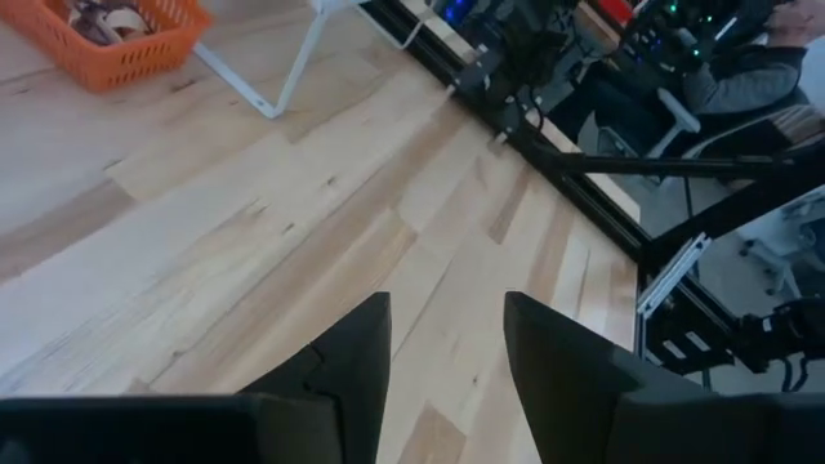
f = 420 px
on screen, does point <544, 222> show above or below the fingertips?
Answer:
above
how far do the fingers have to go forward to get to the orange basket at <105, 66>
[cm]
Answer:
roughly 22.8 cm
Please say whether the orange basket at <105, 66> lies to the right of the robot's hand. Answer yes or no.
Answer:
no
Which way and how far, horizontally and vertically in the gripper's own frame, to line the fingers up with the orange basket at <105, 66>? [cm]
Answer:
left by 23.8 cm / up by 6.9 cm
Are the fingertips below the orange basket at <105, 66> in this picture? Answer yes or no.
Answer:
yes
